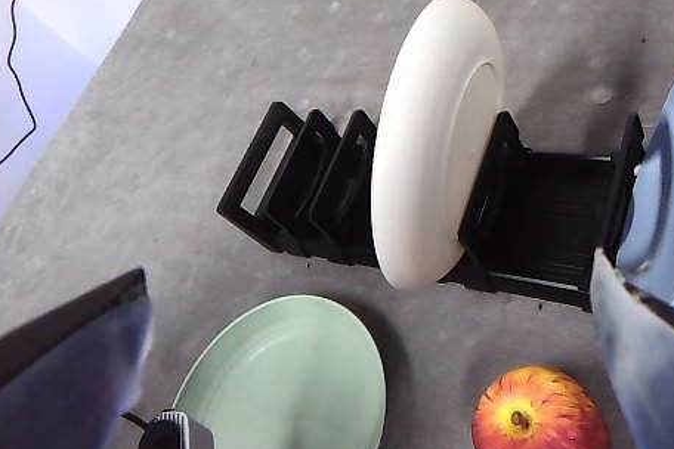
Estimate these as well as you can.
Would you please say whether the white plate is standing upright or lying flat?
The white plate is standing upright.
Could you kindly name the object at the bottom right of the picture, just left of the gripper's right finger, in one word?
Apple
Along the approach direction, how far is the apple at pixel column 540, row 434 past the fingertips?
about 0.167 metres
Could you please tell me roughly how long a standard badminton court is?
About 13.4 metres
how much to move the arm left or right and up or down so it lines up with the apple at pixel column 540, row 434
right by 0.089 metres, down by 0.198 metres
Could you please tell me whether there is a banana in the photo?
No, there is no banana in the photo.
For the TCP to reach the green plate at pixel column 284, row 396, what translation is needed in the TCP frame?
left by 0.072 metres, down by 0.295 metres, forward by 0.309 metres
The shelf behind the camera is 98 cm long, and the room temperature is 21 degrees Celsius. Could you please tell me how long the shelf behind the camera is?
The shelf behind the camera is 98 cm long.
